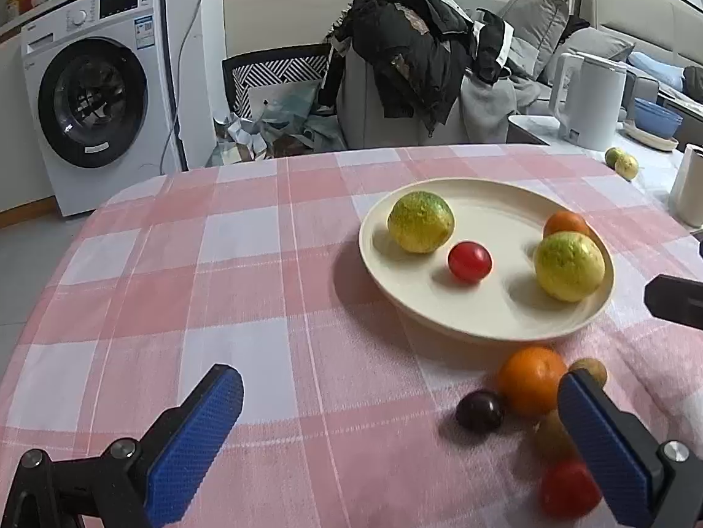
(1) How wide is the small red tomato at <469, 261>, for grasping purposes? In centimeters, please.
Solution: About 3.3 cm
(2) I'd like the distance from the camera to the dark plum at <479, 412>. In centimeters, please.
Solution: About 18.5 cm
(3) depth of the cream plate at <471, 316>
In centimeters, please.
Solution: About 25.6 cm
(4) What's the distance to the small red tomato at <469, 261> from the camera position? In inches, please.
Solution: About 10.7 in
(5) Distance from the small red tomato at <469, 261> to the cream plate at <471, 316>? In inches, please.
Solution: About 1.6 in
